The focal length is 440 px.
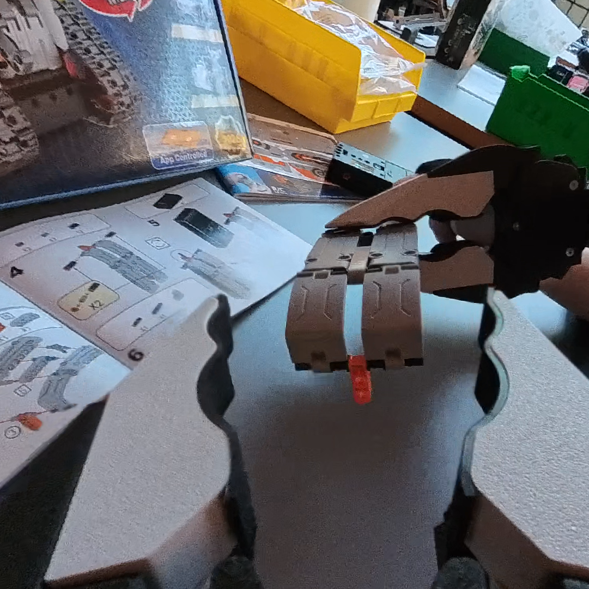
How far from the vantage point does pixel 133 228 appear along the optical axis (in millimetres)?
316

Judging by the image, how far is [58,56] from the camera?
270 mm

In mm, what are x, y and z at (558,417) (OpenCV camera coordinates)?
(51, 24, 75)

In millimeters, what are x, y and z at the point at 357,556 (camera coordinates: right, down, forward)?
(30, 118, 185)

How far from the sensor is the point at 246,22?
58.2cm

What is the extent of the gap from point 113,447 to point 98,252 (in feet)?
0.72

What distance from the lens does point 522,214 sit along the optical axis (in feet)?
0.82

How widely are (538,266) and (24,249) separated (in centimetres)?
29.8

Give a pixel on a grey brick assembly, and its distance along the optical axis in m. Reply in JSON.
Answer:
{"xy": [389, 310], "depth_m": 0.168}

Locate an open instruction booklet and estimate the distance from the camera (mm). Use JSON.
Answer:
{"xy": [5, 346], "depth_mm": 207}

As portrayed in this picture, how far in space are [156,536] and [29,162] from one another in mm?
248

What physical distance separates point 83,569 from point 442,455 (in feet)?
0.72

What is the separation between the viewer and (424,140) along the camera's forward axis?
0.69 meters

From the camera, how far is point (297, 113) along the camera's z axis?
0.60 m

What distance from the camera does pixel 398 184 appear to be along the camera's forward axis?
268 mm

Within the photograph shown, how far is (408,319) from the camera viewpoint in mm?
163
